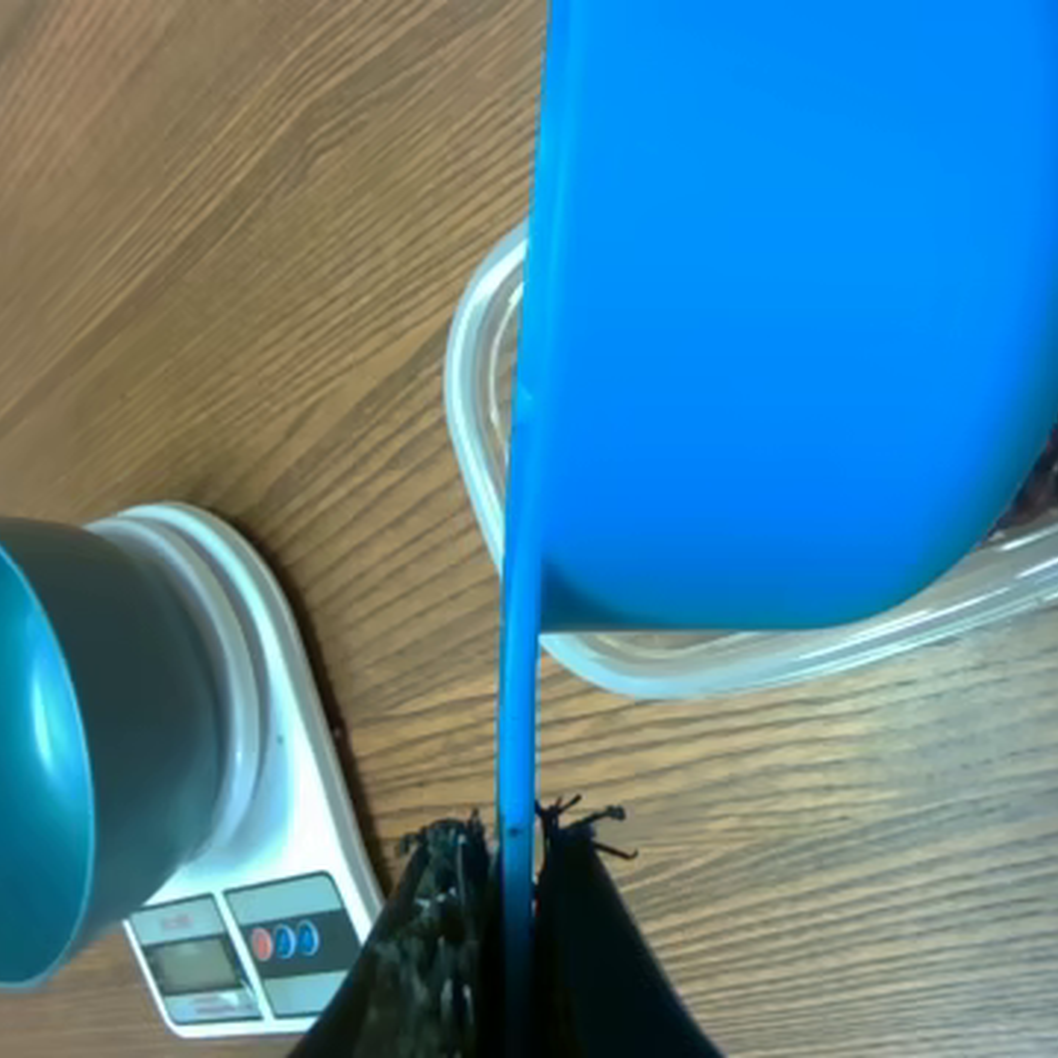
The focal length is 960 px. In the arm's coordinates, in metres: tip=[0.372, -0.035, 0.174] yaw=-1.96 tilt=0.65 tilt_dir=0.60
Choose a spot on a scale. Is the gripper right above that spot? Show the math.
Scale: pixel (251, 930)
Where the gripper would land: (843, 658)
Gap right in the picture ≈ -0.240 m
Gap up in the picture ≈ -0.152 m
Picture right, in the arm's axes = (cos(yaw), sin(yaw)) = (cos(-1.96), sin(-1.96)) = (-0.379, -0.925)
Picture up, in the arm's axes = (-sin(yaw), cos(yaw)) = (0.925, -0.379)
Move = gap right · picture right + gap up · picture up = -0.240 · (-0.379, -0.925) + (-0.152) · (0.925, -0.379) = (-0.050, 0.280) m
Target = tip + move = (0.372, -0.035) + (-0.050, 0.280) = (0.322, 0.245) m
Distance to move = √((-0.050)² + 0.280²) = 0.284 m
Lined up (within 0.02 m)? 0.284 ≥ 0.02, so no
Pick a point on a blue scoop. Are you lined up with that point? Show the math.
Blue scoop: pixel (824, 163)
Where the gripper would land: (843, 658)
Gap right in the picture ≈ 0.027 m
Gap up in the picture ≈ 0.066 m
Picture right, in the arm's axes = (cos(yaw), sin(yaw)) = (cos(-1.96), sin(-1.96)) = (-0.379, -0.925)
Picture up, in the arm's axes = (-sin(yaw), cos(yaw)) = (0.925, -0.379)
Move = gap right · picture right + gap up · picture up = 0.027 · (-0.379, -0.925) + 0.066 · (0.925, -0.379) = (0.051, -0.050) m
Target = tip + move = (0.372, -0.035) + (0.051, -0.050) = (0.423, -0.085) m
Distance to move = √(0.051² + (-0.050)²) = 0.071 m
Lined up (within 0.02 m)? 0.071 ≥ 0.02, so no
